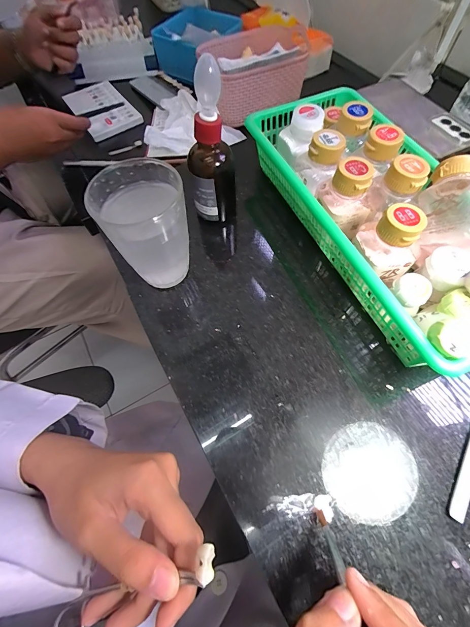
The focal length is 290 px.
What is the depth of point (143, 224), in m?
0.213
